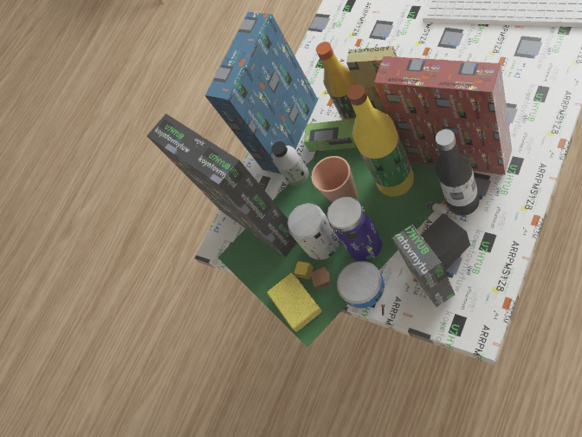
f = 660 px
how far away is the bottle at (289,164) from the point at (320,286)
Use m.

0.26

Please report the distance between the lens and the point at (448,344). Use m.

1.16

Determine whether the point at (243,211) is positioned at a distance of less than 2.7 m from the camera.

yep

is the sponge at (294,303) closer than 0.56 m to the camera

nope

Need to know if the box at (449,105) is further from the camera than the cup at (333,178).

nope

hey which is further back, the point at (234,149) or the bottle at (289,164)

point at (234,149)

